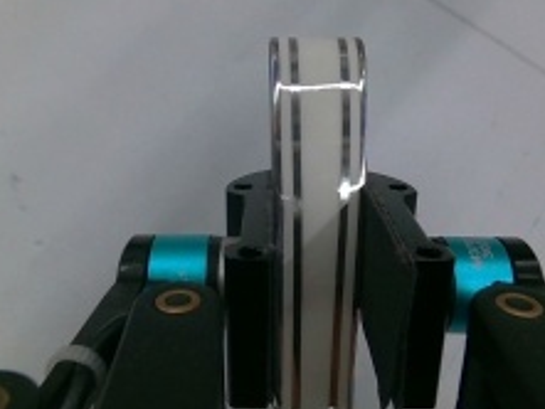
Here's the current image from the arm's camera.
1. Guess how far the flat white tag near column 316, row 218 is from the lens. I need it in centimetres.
8.5 cm
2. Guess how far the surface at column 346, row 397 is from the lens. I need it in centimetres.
8.8 cm
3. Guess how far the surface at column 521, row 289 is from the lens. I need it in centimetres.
7.5 cm
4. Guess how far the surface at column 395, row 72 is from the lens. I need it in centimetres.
14.5 cm
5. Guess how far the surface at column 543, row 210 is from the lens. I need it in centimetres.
14.0 cm
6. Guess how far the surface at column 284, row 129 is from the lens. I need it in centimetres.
8.5 cm
